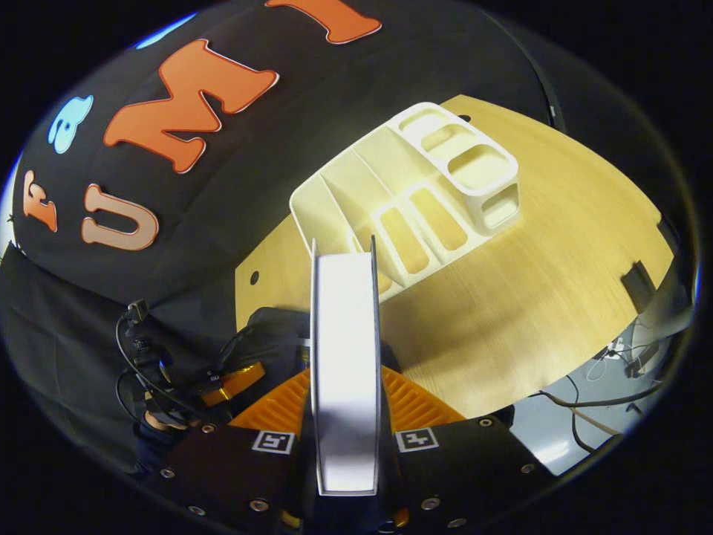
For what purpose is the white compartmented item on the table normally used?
Holding and organising small items
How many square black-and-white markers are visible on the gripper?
There are two square markers on the gripper.
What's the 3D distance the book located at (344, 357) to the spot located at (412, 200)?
about 44.3 centimeters
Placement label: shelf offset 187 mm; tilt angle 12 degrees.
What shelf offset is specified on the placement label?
The specified shelf offset is 187 mm.
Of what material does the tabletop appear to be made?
Wood or wood-effect board
